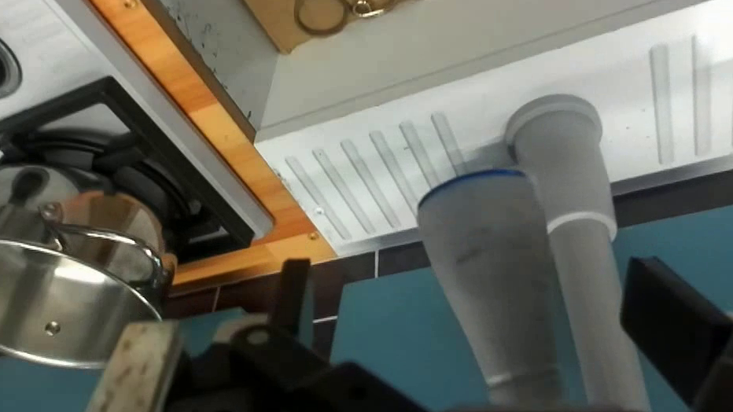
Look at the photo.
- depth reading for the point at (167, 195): 13.6 inches
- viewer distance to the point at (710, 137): 12.2 inches
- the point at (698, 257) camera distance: 10.8 inches
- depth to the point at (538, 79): 11.6 inches
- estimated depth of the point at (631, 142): 12.5 inches
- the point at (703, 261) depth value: 10.7 inches
